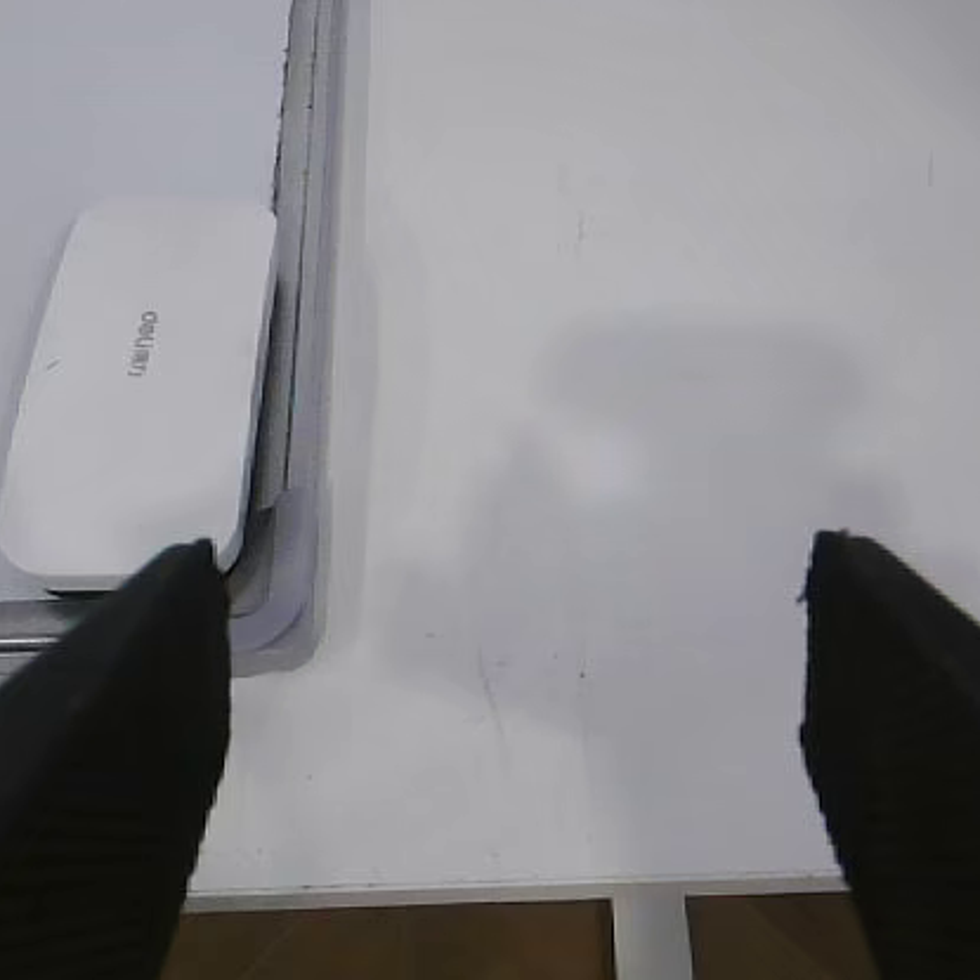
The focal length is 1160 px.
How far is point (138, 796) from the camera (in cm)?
9.5
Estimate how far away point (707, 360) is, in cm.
38.7
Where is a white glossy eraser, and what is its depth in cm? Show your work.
Position in the image: (133, 438)
Edge pixels: (27, 379), (256, 410)
Size in pixels = √((256 - 27)² + (410 - 379)²) = 231 px
Physical size ≈ 6.4 cm
Depth = focal length · physical size / size in pixels = 1160 · 6.4 / 231 = 32.1 cm
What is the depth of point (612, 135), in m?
0.448
